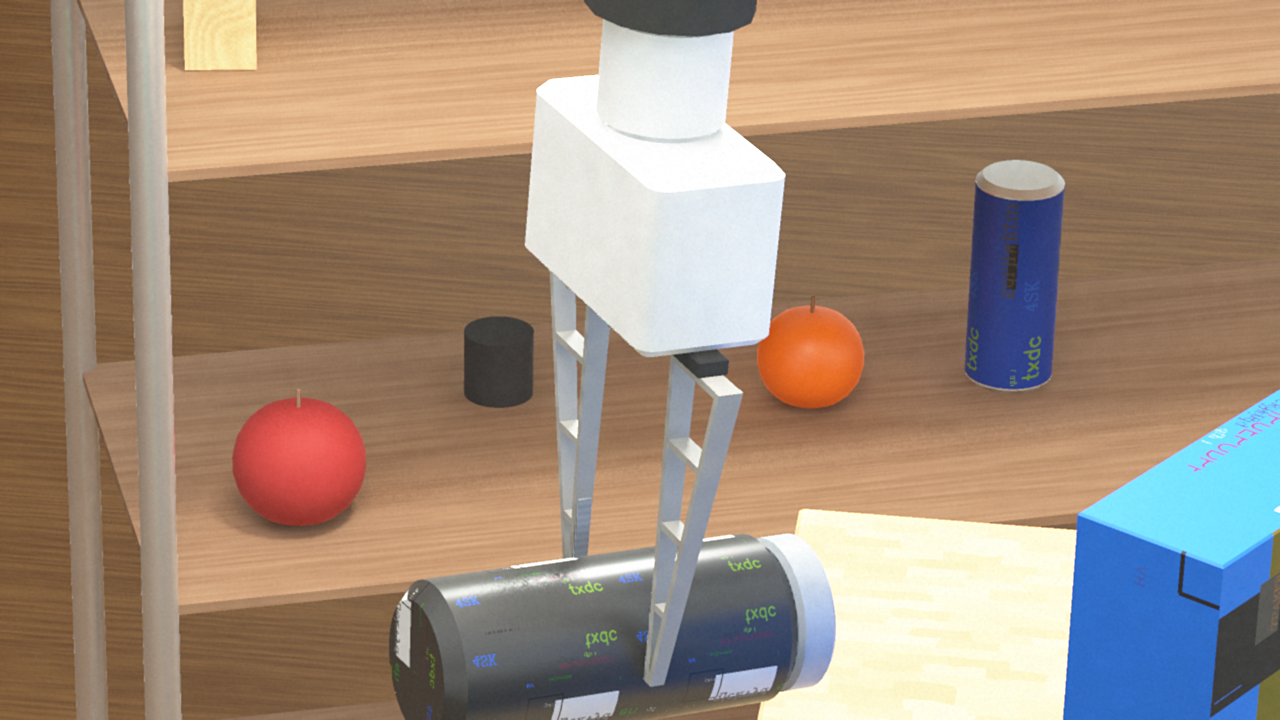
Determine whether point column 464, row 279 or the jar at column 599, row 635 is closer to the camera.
The jar at column 599, row 635.
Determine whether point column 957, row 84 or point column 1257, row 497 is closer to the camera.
Point column 1257, row 497.
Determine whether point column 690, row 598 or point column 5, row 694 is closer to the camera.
Point column 690, row 598.
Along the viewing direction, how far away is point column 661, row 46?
4.8 feet.
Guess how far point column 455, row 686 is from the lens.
4.9 feet.
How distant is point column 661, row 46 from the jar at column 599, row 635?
0.7 feet.
